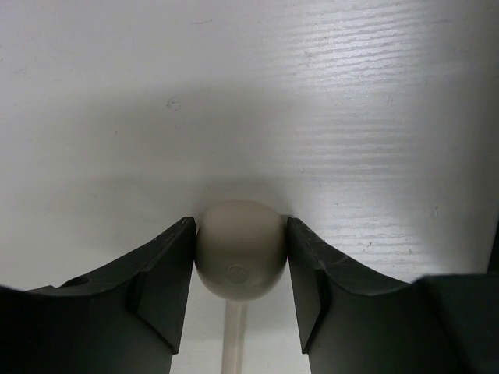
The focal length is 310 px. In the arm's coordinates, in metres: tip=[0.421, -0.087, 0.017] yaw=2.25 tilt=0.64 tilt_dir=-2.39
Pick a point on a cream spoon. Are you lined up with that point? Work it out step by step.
Cream spoon: pixel (238, 254)
Spot straight below the gripper: (239, 224)
Offset right in the image ≈ 0.001 m
Offset up in the image ≈ -0.005 m
Image right, in the arm's axes = (cos(yaw), sin(yaw)) = (cos(2.25), sin(2.25)) = (-0.628, 0.778)
Image up, in the arm's axes = (-sin(yaw), cos(yaw)) = (-0.778, -0.628)
Move = offset right × image right + offset up × image up = 0.001 × (-0.628, 0.778) + (-0.005) × (-0.778, -0.628) = (0.003, 0.004) m
New position = tip + move = (0.421, -0.087) + (0.003, 0.004) = (0.424, -0.083) m
Length of the move = √(0.003² + 0.004²) = 0.005 m
Lined up (within 0.02 m)? 0.005 < 0.02, so yes
